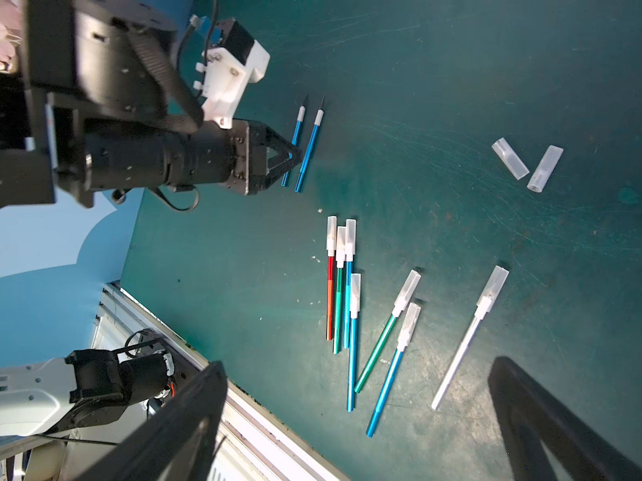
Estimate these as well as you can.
> How far off are the gripper fingertips from the translucent cap near (350, 221)? Measure in cm. Round it.
25
> Say whether the whitish protective cap near (412, 281) is less than 40 centimeters from the pincer tips. Reply YES or NO.
YES
